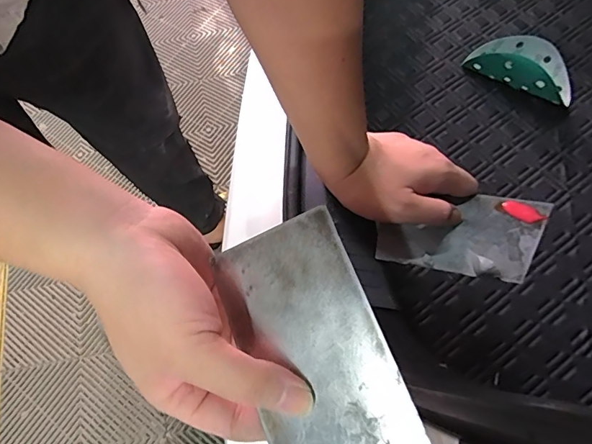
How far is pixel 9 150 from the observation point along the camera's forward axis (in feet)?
0.770

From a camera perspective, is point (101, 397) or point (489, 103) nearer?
point (489, 103)

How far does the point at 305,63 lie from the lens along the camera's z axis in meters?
0.291

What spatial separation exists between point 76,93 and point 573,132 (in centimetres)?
65.4

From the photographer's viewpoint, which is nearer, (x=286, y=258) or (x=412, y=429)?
(x=412, y=429)

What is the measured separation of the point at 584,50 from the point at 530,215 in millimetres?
419

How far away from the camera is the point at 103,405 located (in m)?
0.948

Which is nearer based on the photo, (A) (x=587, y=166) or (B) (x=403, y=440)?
(B) (x=403, y=440)

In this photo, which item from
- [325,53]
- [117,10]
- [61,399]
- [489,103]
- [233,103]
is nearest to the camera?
[325,53]

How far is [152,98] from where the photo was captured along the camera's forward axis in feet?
2.182

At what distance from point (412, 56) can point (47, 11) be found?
0.509 meters

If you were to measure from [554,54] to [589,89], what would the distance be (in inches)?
2.89

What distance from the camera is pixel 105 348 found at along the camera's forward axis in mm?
984

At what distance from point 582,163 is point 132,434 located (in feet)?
3.207

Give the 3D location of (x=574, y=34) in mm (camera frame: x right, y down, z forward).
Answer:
(402, -277, 691)

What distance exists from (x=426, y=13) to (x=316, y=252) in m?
0.620

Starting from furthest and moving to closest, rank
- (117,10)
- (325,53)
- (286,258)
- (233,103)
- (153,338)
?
(233,103) > (117,10) > (325,53) > (286,258) > (153,338)

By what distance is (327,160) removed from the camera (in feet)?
1.169

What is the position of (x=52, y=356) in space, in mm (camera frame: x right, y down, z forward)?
(-606, 336, 982)

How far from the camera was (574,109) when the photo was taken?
2.024 feet

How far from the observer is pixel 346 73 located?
30.5cm

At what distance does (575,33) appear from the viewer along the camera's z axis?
0.690 m

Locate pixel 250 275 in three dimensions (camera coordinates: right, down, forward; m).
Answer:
(-0.026, 0.029, 0.230)
